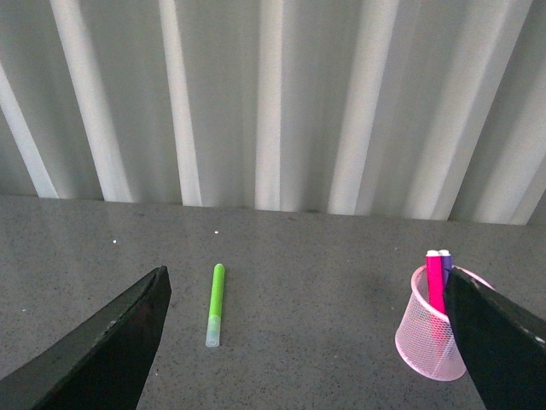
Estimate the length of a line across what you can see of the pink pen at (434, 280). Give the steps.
True size ≈ 5.9 cm
Edges: (433, 250), (436, 309)
Size in the image = √((436 - 433)² + (309 - 250)²) = 59 px
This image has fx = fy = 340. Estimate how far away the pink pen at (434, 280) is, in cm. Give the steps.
Distance from the camera = focal length × true size / size in the image = 340 × 5.9 / 59 = 34.0 cm
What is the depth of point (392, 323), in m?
0.444
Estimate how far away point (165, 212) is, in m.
0.648
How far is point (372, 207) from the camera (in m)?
0.689
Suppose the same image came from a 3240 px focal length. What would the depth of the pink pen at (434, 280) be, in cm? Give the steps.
Distance from the camera = focal length × true size / size in the image = 3240 × 5.9 / 59 = 324.0 cm
